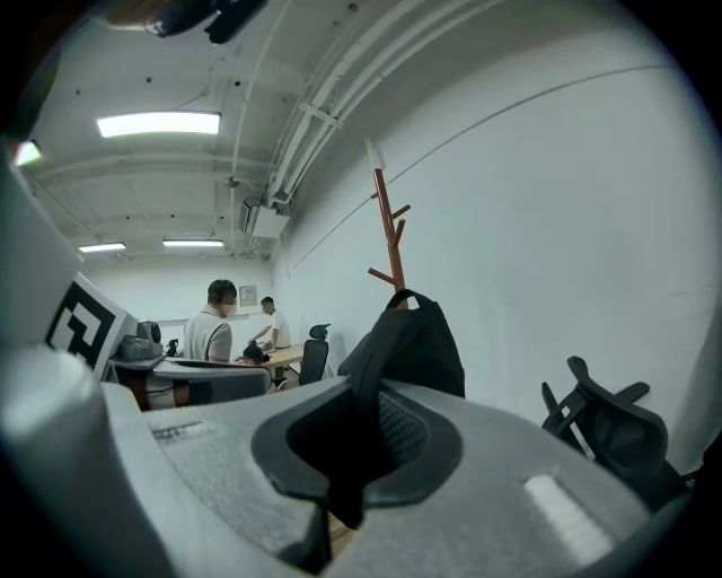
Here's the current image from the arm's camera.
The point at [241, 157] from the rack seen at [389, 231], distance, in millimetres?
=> 2547 millimetres
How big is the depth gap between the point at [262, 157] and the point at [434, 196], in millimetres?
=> 864 millimetres
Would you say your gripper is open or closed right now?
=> The black jaws look open, with a gap between them.
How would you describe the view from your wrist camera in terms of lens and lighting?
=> Wide fisheye view, indoor ceiling lights, dark corners
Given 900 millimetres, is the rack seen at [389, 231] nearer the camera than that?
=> yes
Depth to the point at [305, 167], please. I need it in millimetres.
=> 1477 millimetres
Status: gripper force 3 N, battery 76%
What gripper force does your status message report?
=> 3 N
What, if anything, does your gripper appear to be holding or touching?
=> Possibly a black fabric bag
